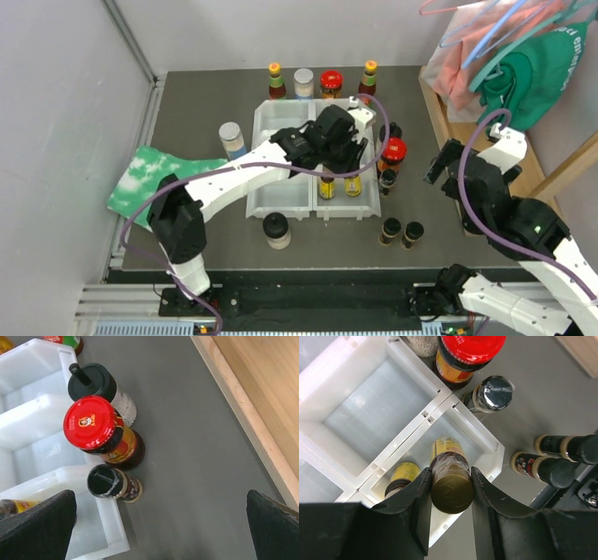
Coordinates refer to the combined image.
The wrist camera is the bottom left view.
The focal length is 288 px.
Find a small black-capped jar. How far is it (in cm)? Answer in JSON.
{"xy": [105, 481], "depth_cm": 34.0}
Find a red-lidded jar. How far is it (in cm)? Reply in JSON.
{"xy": [91, 423], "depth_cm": 33.2}
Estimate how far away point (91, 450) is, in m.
0.34
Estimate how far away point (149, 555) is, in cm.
41.3
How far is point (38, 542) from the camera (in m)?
0.10
